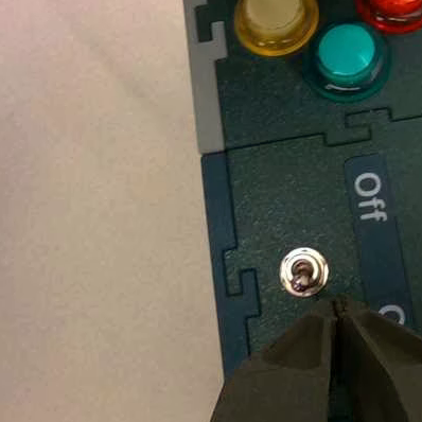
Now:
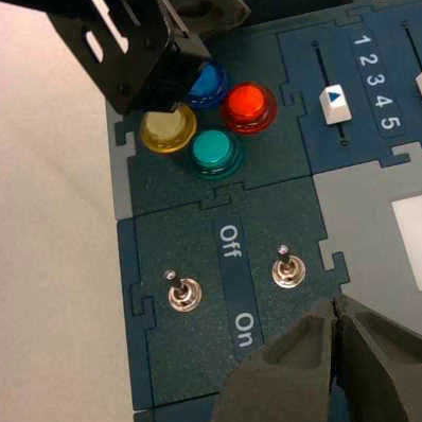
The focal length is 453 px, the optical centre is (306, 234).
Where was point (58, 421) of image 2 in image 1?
[112, 392]
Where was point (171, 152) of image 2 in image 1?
[279, 55]
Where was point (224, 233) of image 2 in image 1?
[361, 184]
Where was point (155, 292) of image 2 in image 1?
[259, 264]
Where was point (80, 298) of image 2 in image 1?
[134, 243]
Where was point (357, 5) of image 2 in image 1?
out of view
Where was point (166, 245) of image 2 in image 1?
[275, 196]
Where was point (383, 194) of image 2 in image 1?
out of view
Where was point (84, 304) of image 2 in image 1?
[139, 252]
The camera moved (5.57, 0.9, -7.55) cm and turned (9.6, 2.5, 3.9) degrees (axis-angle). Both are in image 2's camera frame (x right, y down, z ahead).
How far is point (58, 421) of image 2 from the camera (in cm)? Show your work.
In image 1: (112, 392)
Lens distortion: small
With the camera's turn undone = (112, 392) rotated by (-9.6, -2.5, -3.9) degrees = (86, 503)
Parallax in y = 503 - 421 = 82 px
Pixels from centre = 503 - 234 = 269 px
Depth = (focal length * move down - pixels from centre * move ahead) / parallax = (453 * 0.9 - 269 * (-7.55)) / 82 = (407.7 - (-2030.95)) / 82 = 2438.65 / 82 = 29.7 cm
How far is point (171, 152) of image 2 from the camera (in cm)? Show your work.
In image 1: (279, 55)
Lens distortion: small
With the camera's turn undone = (279, 55) rotated by (-9.6, -2.5, -3.9) degrees = (252, 140)
Parallax in x = 252 - 171 = 81 px
Pixels from centre = 252 - 306 = -54 px
Depth = (focal length * move right - pixels from centre * move ahead) / parallax = (453 * 5.57 - (-54) * (-7.55)) / 81 = (2523.21 - 407.7) / 81 = 2115.51 / 81 = 26.1 cm
